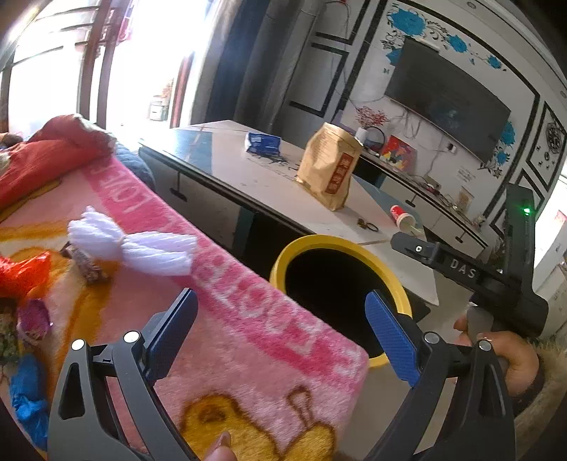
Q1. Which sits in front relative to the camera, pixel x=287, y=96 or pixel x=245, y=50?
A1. pixel x=245, y=50

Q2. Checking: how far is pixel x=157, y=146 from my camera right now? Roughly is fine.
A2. roughly 0.7m

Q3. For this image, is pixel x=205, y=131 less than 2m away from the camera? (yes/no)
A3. yes

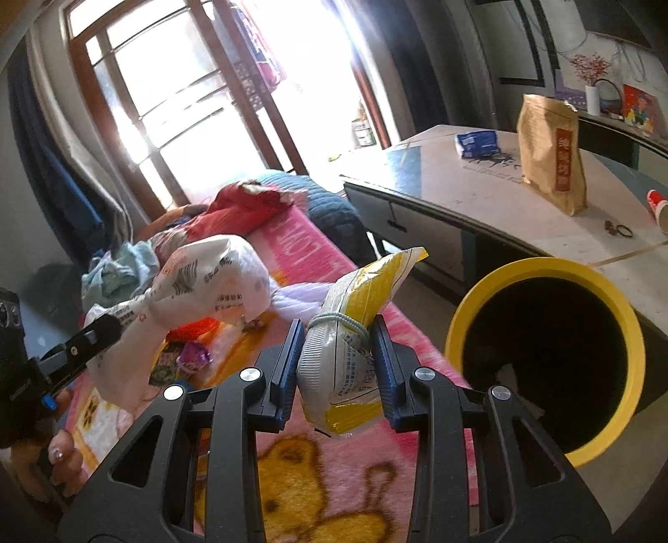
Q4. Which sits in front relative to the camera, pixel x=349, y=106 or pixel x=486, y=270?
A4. pixel x=486, y=270

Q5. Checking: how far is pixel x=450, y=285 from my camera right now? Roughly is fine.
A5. roughly 0.8m

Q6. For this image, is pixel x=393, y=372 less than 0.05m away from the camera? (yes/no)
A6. no

